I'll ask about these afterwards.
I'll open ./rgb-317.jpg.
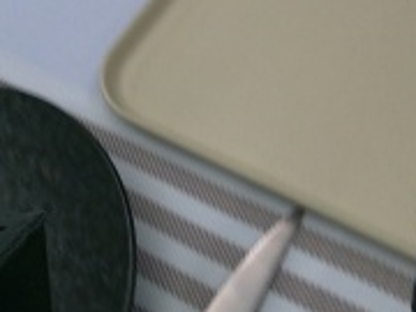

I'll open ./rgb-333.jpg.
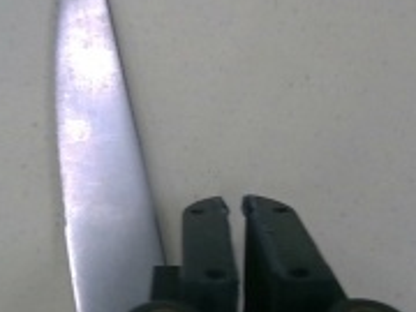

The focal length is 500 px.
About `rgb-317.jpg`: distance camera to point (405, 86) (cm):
26
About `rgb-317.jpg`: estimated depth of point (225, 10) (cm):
30
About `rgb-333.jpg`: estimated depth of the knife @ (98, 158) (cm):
12
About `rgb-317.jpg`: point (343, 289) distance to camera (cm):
21
